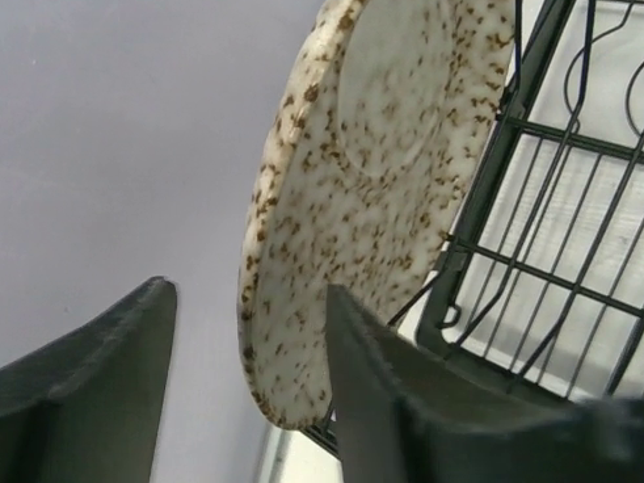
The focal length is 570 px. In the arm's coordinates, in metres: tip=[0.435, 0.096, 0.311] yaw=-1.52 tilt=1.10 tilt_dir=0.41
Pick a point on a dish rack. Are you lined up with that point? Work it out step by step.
Dish rack: at (627, 281)
Going straight down, the gripper lands at: (261, 293)
Error right in the picture ≈ 0.072 m
Error up in the picture ≈ 0.005 m
Picture right, in the arm's axes = (cos(yaw), sin(yaw)) = (cos(-1.52), sin(-1.52)) = (0.051, -0.999)
Picture up, in the arm's axes = (-sin(yaw), cos(yaw)) = (0.999, 0.051)
Move = error right * picture right + error up * picture up = 0.072 * (0.051, -0.999) + 0.005 * (0.999, 0.051) = (0.009, -0.072) m
Target = tip + move = (0.435, 0.096) + (0.009, -0.072) = (0.444, 0.024) m
Length of the move = sqrt(0.009^2 + (-0.072)^2) = 0.073 m
Lined up (within 0.02 m)? 0.073 >= 0.02, so no
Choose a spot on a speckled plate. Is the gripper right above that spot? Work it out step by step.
Speckled plate: at (375, 139)
Going straight down, the gripper lands at: (261, 293)
Error right in the picture ≈ 0.020 m
Error up in the picture ≈ 0.046 m
Picture right, in the arm's axes = (cos(yaw), sin(yaw)) = (cos(-1.52), sin(-1.52)) = (0.051, -0.999)
Picture up, in the arm's axes = (-sin(yaw), cos(yaw)) = (0.999, 0.051)
Move = error right * picture right + error up * picture up = 0.020 * (0.051, -0.999) + 0.046 * (0.999, 0.051) = (0.047, -0.018) m
Target = tip + move = (0.435, 0.096) + (0.047, -0.018) = (0.482, 0.078) m
Length of the move = sqrt(0.047^2 + (-0.018)^2) = 0.050 m
Lined up (within 0.02 m)? 0.050 >= 0.02, so no
